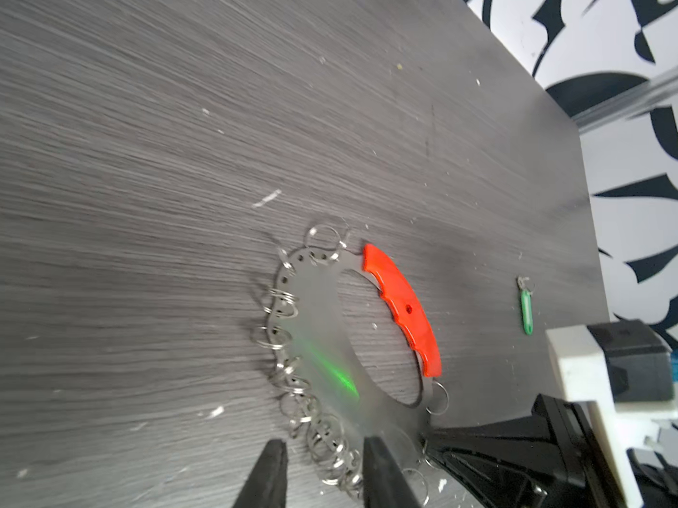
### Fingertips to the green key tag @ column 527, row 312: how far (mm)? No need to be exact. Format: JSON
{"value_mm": 368}

